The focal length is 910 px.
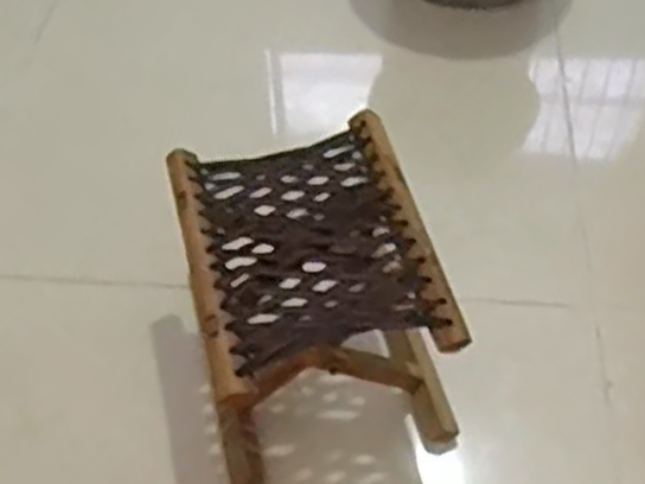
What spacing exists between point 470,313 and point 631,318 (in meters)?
0.202

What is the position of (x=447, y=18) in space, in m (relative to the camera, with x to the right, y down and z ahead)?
(0.203, -0.363, 1.489)

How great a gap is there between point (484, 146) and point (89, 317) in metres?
0.775

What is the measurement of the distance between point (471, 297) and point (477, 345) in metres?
0.073

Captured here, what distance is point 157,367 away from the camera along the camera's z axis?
1027 millimetres

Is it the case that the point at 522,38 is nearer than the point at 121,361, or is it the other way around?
the point at 121,361

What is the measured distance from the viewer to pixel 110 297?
106.9cm

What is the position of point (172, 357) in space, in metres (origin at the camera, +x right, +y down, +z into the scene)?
(-0.171, 0.132, 1.041)

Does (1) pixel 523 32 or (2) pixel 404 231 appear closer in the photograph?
(2) pixel 404 231

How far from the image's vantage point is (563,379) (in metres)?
1.039

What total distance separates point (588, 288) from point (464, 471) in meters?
0.318

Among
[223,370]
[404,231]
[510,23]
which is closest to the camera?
[223,370]

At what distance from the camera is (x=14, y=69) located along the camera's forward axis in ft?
4.740

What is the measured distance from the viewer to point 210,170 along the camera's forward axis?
0.959m

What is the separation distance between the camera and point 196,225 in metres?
0.908

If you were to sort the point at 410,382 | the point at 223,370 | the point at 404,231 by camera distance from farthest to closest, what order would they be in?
the point at 410,382
the point at 404,231
the point at 223,370

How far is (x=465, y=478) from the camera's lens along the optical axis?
94.9 centimetres

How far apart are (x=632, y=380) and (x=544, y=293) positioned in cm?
15.4

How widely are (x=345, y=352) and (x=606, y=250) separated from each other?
1.409ft

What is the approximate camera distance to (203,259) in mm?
875

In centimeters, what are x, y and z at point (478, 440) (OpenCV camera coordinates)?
(16.6, 21.2, 97.6)

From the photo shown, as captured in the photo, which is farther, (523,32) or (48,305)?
(523,32)

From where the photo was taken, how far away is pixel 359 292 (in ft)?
2.875
